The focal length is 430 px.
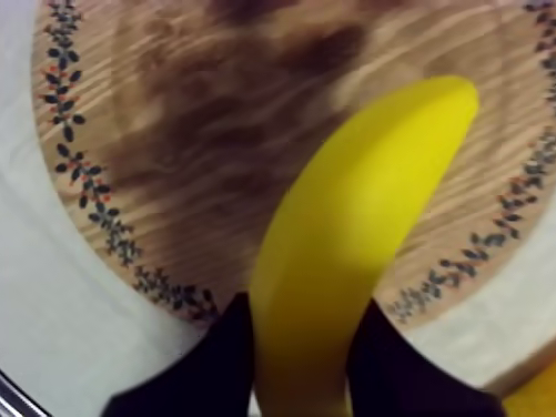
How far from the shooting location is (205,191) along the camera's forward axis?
222mm

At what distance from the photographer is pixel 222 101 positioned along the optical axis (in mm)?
208

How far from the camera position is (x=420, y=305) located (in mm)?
237

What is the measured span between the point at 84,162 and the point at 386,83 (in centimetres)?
16.1

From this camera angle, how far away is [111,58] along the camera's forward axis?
197 millimetres

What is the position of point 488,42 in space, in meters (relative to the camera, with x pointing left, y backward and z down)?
(-0.109, -0.194, -0.088)

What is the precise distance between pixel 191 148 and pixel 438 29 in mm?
140

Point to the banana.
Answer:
(376,211)

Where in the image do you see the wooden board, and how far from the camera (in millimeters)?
[189,144], 214 millimeters

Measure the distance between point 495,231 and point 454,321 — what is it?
0.070 m

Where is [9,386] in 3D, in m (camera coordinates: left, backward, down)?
(0.216, -0.273, 0.139)

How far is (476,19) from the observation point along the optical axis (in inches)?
7.50

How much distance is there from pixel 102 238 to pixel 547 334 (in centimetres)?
30.8

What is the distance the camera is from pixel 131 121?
0.685 feet

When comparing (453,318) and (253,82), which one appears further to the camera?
(453,318)

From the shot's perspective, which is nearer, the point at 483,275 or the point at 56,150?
the point at 56,150

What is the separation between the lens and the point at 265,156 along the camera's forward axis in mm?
218

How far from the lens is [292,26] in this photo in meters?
0.196

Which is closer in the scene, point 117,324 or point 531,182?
point 531,182
